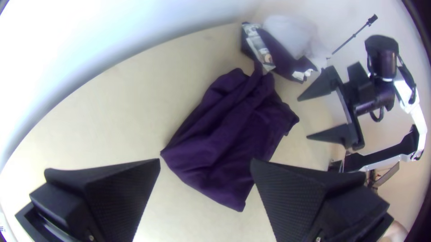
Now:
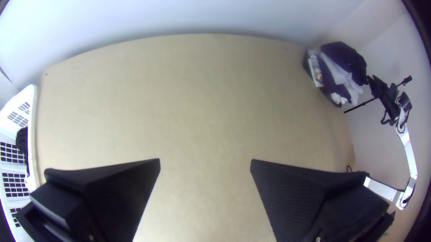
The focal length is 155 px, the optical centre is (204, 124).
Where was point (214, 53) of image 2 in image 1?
[108, 103]
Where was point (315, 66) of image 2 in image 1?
[258, 45]
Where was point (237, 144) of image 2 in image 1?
[174, 219]
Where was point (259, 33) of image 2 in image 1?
[174, 30]
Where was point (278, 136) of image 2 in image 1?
hidden
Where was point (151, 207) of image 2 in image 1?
out of view
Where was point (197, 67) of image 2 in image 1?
[92, 140]
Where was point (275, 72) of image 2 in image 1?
[201, 83]
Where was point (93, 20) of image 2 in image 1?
out of view
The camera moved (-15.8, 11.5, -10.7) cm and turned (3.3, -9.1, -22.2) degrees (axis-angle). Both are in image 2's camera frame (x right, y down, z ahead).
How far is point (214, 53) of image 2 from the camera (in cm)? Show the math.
In image 1: (108, 103)
Lens distortion: too large to triangulate
Depth by eye ≈ 41.7 cm
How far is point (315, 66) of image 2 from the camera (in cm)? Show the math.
In image 1: (258, 45)
Lens distortion: too large to triangulate
Depth by eye ≈ 49.2 cm
